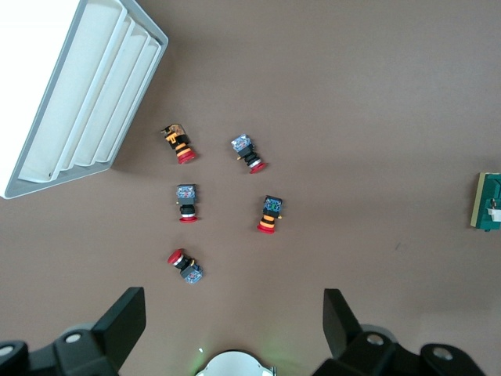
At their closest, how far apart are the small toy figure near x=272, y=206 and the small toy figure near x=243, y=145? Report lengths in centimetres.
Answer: approx. 5.4cm
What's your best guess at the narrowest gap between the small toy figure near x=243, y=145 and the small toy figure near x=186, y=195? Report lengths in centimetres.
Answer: approx. 10.5cm
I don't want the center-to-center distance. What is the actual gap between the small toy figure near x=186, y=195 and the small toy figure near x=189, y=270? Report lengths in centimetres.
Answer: approx. 6.6cm
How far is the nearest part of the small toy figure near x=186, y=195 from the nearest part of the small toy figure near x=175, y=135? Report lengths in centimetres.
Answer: approx. 4.4cm
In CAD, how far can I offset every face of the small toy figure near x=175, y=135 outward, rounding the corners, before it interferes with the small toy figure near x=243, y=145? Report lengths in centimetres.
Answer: approx. 7.3cm
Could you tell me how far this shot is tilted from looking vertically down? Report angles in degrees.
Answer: approx. 12°
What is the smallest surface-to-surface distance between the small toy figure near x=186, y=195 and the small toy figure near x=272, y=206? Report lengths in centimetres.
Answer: approx. 12.8cm
